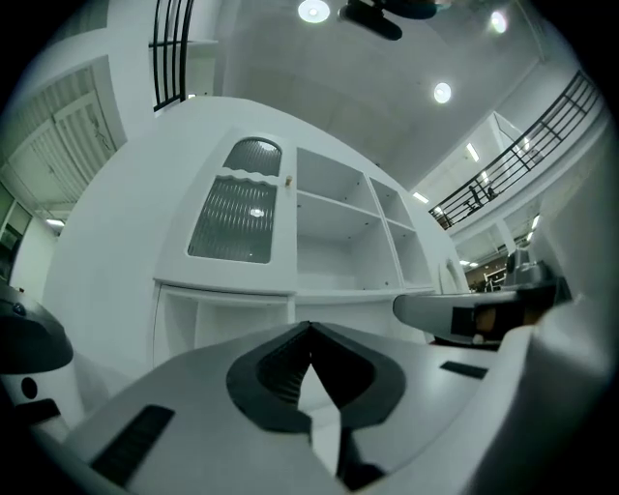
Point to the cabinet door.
(x=237, y=218)
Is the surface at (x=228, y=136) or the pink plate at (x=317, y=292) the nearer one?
no pink plate visible
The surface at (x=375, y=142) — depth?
380.7 cm
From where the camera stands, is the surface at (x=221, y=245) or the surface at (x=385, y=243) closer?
the surface at (x=221, y=245)
